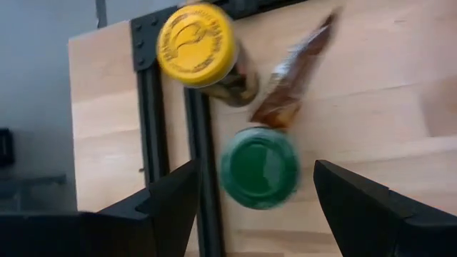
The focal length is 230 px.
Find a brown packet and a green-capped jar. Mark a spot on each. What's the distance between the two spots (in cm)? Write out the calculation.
Brown packet: at (295, 71), depth ≈ 12.7 cm
Green-capped jar: at (258, 166), depth ≈ 12.5 cm
Gap across the image ≈ 5.6 cm
Depth gap = 12.7 - 12.5 = 0.2 cm
Total distance = sqrt(gap across the image^2 + depth gap^2) = sqrt(5.6^2 + 0.2^2) = 5.6 cm
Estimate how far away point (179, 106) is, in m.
0.26
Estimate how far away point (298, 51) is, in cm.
12.8
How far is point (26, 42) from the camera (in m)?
1.59
